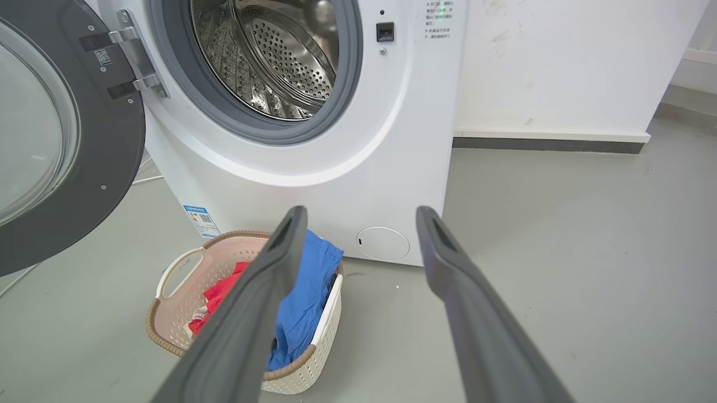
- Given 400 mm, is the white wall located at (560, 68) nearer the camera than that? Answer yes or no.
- no
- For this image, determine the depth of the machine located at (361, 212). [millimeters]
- 535 mm
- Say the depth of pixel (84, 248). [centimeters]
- 80.1 cm
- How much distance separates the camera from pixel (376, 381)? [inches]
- 18.4 in
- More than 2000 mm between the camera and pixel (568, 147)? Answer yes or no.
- no
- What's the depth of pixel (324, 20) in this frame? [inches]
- 27.1 in
